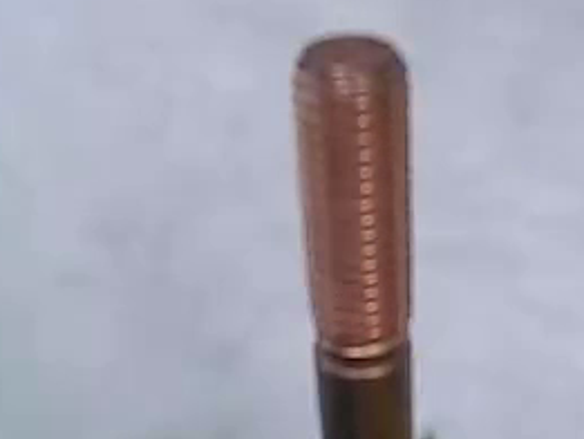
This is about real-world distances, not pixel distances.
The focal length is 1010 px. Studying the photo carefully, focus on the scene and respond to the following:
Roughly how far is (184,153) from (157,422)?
5.7cm

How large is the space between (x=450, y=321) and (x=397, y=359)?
7.8 centimetres

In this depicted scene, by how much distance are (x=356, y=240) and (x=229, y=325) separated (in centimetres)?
10.1

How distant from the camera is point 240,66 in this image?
0.183 meters

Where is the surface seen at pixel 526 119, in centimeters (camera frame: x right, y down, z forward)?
(4.0, -1.7, 17.1)

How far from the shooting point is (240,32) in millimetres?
181

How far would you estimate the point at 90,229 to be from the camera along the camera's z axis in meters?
0.200

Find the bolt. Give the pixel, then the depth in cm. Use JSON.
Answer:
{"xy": [354, 276], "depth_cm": 10.2}

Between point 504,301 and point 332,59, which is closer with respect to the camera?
point 332,59

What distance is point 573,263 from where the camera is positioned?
17.5 centimetres

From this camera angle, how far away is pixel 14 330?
21.2cm

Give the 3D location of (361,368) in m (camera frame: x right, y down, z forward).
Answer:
(0.007, 0.016, 0.107)

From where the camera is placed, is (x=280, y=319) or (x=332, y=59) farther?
(x=280, y=319)

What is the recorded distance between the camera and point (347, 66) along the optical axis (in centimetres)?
9.3

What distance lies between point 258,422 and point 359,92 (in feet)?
0.397

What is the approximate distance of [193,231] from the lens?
194 millimetres

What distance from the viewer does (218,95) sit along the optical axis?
18.6 centimetres
